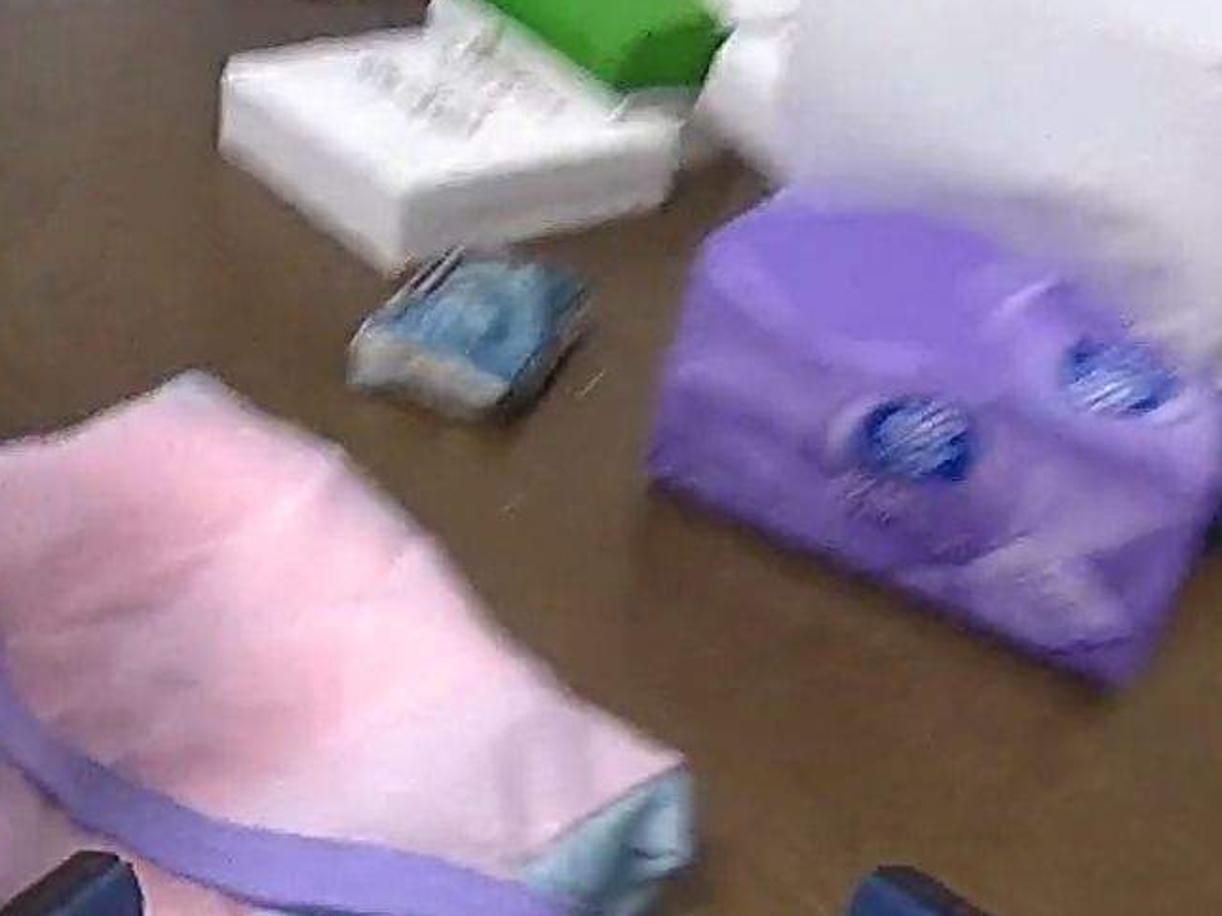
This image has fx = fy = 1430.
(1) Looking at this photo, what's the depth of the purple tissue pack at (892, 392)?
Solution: 32.3cm or so.
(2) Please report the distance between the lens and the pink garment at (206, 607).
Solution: Roughly 25.5cm from the viewpoint.
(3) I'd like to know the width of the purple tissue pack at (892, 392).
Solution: roughly 8.7cm
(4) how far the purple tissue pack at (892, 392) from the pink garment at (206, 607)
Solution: Straight line: 16.6cm.
